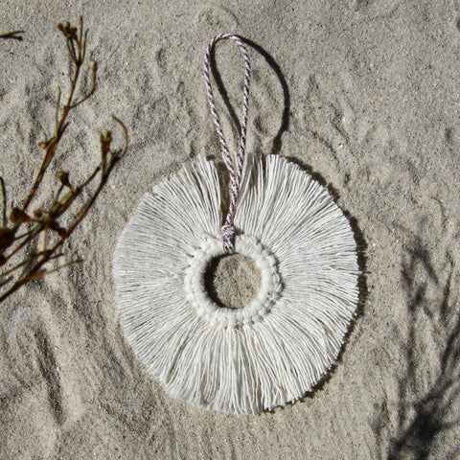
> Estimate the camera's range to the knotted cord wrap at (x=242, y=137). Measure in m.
Approximately 0.315 meters.
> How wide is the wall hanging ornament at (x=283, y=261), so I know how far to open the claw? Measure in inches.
Approximately 4.4 inches.
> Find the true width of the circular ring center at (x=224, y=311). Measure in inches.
Approximately 1.7 inches.
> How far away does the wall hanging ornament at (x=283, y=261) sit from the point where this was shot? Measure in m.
Approximately 0.319 meters.
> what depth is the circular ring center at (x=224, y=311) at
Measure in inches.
Approximately 12.4 inches.
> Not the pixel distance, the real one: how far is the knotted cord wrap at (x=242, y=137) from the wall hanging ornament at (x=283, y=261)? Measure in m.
Approximately 0.061 meters.
